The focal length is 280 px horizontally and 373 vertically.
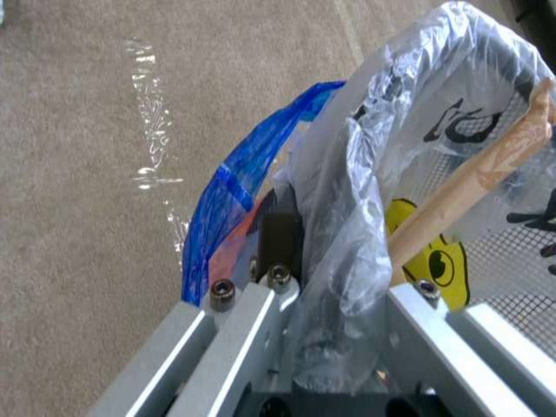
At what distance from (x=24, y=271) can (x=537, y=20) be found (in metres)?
2.356

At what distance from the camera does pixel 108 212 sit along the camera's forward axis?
368 mm

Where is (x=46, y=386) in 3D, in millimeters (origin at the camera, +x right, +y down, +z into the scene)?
(-242, 140, 293)

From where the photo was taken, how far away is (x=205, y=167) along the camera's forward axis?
448 millimetres

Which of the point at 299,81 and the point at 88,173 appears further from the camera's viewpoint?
the point at 299,81

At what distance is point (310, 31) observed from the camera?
657mm

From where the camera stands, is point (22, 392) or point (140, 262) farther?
point (140, 262)

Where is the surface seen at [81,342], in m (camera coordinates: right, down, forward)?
(-0.221, 0.114, 0.317)

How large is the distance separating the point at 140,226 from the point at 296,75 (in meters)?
0.389

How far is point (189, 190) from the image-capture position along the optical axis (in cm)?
42.6

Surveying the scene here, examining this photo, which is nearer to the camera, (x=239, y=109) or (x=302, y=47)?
(x=239, y=109)

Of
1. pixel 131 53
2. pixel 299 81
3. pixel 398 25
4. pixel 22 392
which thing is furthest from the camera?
pixel 398 25

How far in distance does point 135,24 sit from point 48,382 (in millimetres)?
385

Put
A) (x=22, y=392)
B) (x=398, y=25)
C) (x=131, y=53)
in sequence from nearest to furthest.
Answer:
(x=22, y=392) < (x=131, y=53) < (x=398, y=25)

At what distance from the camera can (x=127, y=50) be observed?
43.2cm

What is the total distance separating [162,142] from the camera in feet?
1.395

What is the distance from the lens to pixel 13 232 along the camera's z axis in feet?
1.051

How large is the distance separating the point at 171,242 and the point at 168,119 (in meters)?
0.147

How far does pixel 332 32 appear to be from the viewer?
700 millimetres

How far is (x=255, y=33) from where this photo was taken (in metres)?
0.568

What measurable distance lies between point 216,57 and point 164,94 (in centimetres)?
11.6

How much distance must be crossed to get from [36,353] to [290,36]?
583 millimetres

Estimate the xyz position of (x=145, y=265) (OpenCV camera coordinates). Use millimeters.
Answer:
(-175, 57, 373)
